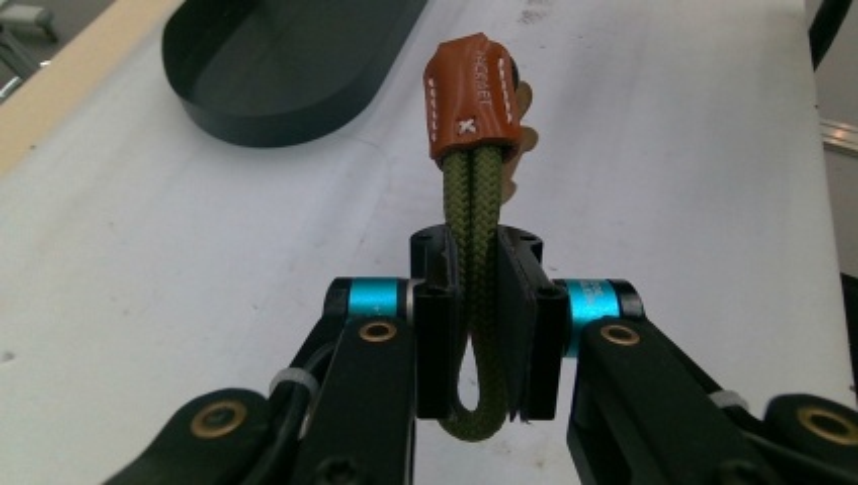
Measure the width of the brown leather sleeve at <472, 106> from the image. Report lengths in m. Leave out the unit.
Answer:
0.020
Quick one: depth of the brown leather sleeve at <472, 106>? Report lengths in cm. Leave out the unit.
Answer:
9.3
